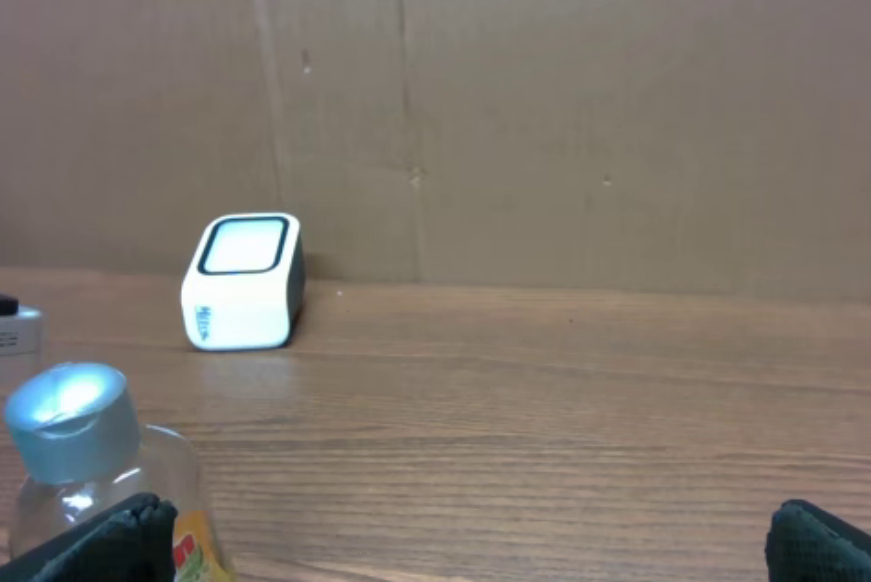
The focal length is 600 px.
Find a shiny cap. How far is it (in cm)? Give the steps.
Position in the image: (72, 421)
Edges: (54, 367), (91, 478)
Span in the image = sqrt((91 - 54)^2 + (478 - 367)^2) = 117 px
True span ≈ 3.6 cm
Depth = focal length * true span / span in the image = 600 * 3.6 / 117 = 18.5 cm
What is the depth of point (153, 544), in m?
0.09
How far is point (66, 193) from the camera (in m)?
0.68
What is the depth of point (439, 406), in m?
0.44
